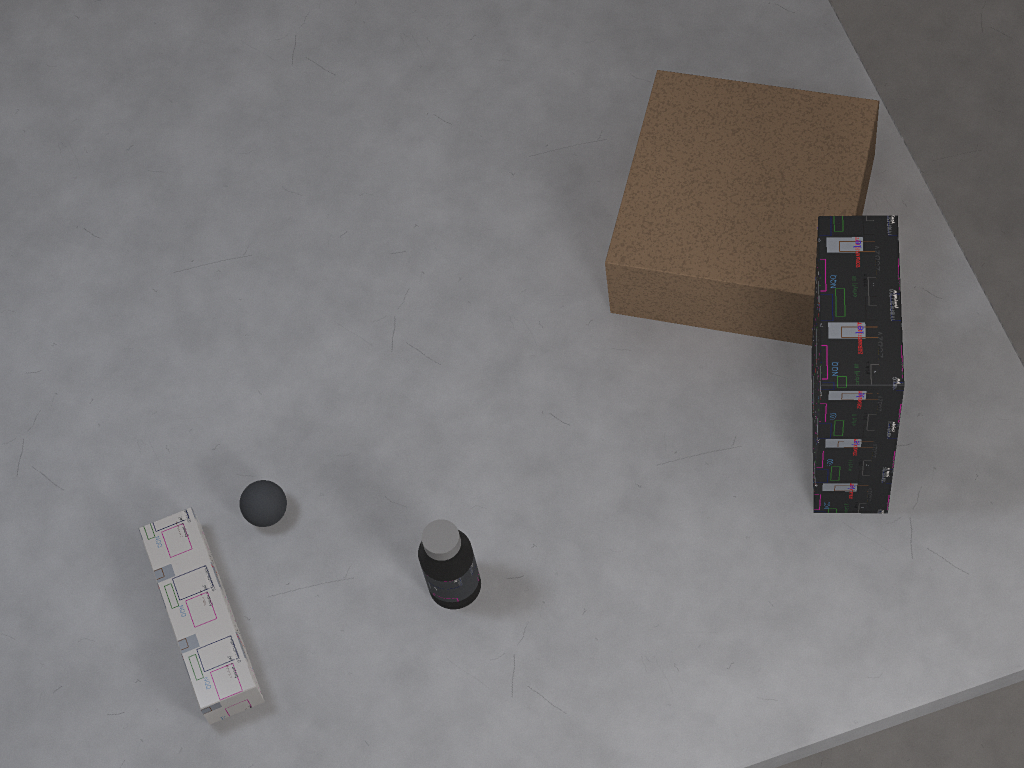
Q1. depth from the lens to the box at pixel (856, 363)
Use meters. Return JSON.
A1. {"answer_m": 1.55}

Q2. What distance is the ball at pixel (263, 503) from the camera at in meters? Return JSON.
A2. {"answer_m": 1.74}

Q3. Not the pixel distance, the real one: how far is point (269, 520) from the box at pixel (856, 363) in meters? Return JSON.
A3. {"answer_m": 0.52}

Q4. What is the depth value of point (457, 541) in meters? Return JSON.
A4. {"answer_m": 1.64}

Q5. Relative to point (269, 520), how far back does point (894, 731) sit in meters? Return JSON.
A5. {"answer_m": 0.79}

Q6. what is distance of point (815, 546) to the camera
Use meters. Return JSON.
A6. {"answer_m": 1.71}

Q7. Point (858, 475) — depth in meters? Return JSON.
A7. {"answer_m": 1.66}

